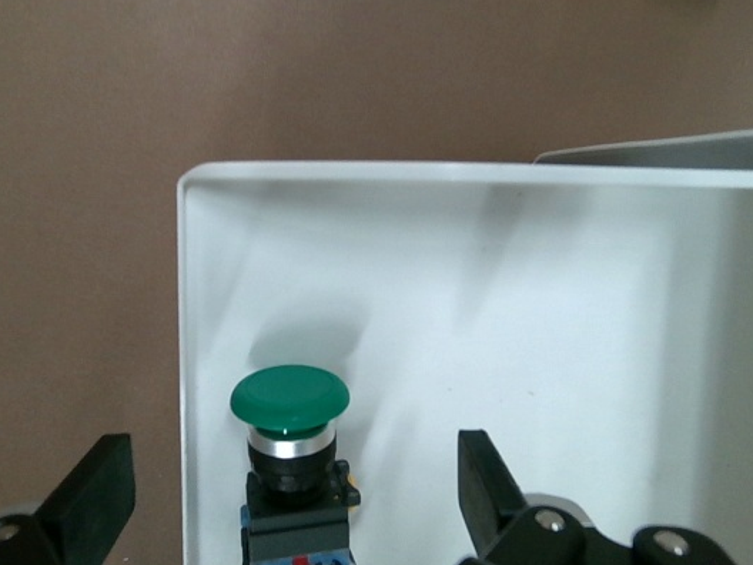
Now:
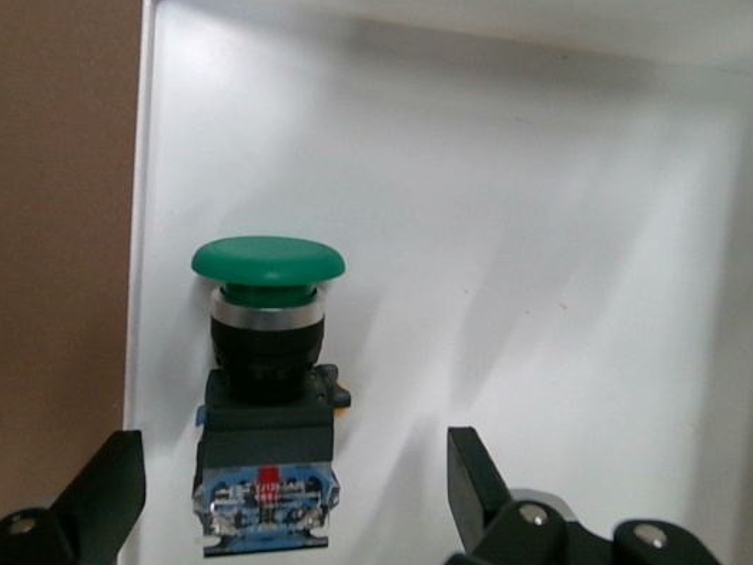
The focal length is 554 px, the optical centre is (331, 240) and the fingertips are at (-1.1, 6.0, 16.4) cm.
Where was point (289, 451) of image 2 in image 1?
[314, 544]
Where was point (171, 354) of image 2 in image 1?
[217, 461]
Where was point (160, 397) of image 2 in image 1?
[209, 496]
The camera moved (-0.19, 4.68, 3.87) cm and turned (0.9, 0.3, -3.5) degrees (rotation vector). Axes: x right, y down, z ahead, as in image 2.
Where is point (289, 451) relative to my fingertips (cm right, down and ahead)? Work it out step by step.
Same point in image 1: (314, 544)
Lens distortion: small
With the camera's turn undone = (314, 544) rotated by (-0.9, -0.3, 3.5) degrees = (292, 554)
Shift in y = 554 - 451 = 103 px
Pixels from centre = 554 - 240 = 314 px
Depth = (focal length × move down - pixels from centre × move ahead) / shift = (554 × 4.68 - 314 × 3.87) / 103 = (2592.72 - 1215.18) / 103 = 1377.54 / 103 = 13.4 cm
Right of the camera = (x - centre x) × depth / focal length = (289 - 331) × 13.4 / 554 = -1.0 cm
Down from the camera = (y - centre y) × depth / focal length = (451 - 240) × 13.4 / 554 = 5.1 cm
Offset = (right, down, depth) - fingertips = (-1.0, 5.1, 13.4) - (-1.1, 6.0, 16.4) = (0.1, -0.9, -3.0) cm
Between the fingers? maybe
